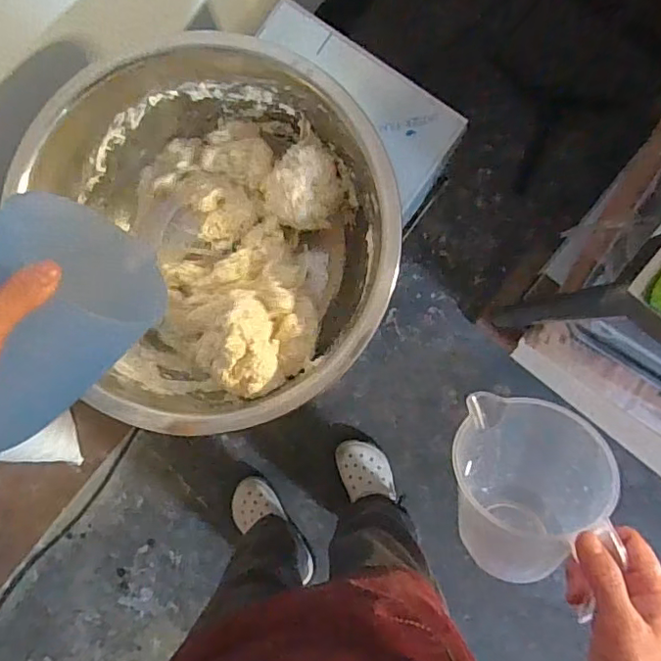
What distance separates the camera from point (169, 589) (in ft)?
4.308

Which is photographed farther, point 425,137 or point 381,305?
point 425,137

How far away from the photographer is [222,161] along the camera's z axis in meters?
0.639

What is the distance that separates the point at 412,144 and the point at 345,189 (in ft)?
0.462

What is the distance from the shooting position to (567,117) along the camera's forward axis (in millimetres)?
1243

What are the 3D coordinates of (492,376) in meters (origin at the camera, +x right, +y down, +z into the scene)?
(0.375, 0.107, 1.277)

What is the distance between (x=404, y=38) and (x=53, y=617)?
1.624 meters

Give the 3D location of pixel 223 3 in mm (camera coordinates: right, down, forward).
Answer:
(-161, -492, 815)

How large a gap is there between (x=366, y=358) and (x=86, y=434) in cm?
69.2

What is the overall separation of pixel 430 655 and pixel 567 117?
3.857 feet

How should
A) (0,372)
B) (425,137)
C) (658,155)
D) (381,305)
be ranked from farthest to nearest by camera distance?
1. (658,155)
2. (425,137)
3. (381,305)
4. (0,372)

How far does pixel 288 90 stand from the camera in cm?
56.5

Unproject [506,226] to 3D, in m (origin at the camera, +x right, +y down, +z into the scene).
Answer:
(0.421, -0.248, 1.310)

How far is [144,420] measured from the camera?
20.53 inches

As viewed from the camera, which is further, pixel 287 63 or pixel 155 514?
pixel 155 514

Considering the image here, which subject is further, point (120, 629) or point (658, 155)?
point (120, 629)

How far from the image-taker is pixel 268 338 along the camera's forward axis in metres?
0.555

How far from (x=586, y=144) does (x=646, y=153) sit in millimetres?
256

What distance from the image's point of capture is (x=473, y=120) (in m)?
1.327

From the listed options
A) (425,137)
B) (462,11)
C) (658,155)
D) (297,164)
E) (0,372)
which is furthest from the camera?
(462,11)

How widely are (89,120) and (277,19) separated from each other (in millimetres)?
282

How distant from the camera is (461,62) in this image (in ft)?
4.176

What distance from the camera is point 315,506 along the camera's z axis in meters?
1.317
